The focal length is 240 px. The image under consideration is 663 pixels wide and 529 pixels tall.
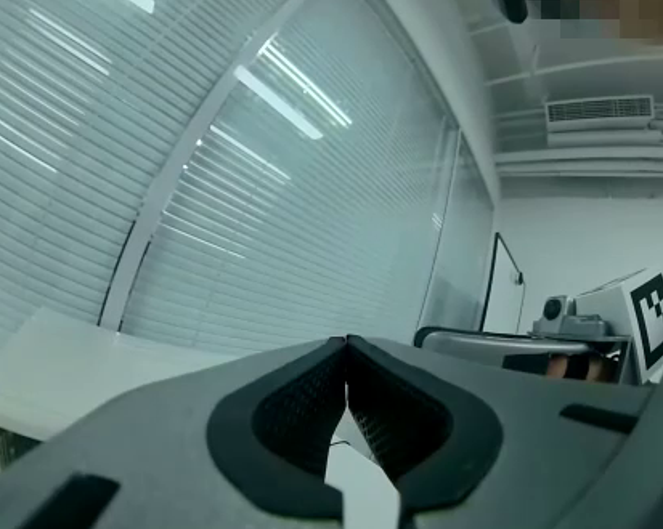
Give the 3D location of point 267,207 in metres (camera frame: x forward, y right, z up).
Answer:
(0.524, -0.146, 0.126)

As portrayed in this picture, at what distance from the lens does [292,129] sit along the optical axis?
1.710 feet

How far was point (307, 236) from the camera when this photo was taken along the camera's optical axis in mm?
613

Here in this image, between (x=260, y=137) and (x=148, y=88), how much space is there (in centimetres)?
24.9

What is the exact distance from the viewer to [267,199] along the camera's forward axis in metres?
0.520

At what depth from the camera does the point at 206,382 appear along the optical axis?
0.233ft

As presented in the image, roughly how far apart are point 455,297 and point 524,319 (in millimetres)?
934

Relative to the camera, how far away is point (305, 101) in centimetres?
52.8

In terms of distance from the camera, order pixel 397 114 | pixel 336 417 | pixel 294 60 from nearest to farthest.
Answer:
pixel 336 417 → pixel 294 60 → pixel 397 114

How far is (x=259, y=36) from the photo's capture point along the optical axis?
0.399 meters

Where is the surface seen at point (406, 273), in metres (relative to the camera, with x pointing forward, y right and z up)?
(0.964, 0.304, -0.040)

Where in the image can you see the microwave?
(32,387)

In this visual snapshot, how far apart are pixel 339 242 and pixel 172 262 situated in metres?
0.430

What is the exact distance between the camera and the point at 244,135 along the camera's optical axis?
1.478ft

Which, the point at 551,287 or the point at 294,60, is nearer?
the point at 294,60

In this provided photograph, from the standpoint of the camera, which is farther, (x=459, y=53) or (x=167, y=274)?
(x=459, y=53)

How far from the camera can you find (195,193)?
0.415 metres

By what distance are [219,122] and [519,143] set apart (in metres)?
2.663
